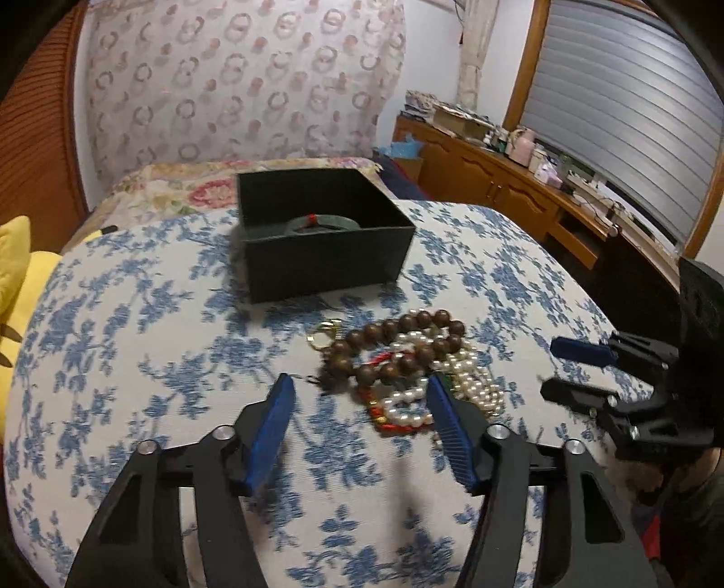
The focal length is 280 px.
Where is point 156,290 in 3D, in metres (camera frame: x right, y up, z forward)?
(-0.171, 0.015, 0.186)

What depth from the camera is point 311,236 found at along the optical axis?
0.565 feet

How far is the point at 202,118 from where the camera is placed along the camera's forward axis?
1.311m

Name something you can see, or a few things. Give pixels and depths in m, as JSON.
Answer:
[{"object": "black box", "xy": [324, 235], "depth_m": 0.176}, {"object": "bed", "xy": [162, 188], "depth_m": 0.844}]

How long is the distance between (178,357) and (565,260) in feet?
4.864

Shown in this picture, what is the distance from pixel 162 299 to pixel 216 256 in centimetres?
6.6

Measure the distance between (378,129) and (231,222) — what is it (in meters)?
2.146

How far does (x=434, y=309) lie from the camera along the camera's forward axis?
0.229 meters

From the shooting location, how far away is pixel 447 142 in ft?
4.994

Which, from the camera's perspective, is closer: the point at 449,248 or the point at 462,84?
the point at 449,248

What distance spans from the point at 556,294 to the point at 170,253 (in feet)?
1.449

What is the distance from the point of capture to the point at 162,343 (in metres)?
0.157

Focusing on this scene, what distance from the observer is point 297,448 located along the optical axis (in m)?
0.133

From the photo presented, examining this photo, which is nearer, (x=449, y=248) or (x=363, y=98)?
(x=449, y=248)

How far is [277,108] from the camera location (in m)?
1.507

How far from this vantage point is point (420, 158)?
1.736 m

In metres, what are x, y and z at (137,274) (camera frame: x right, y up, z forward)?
(-0.206, 0.031, 0.193)

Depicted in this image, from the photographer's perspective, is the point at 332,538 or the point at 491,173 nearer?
the point at 332,538
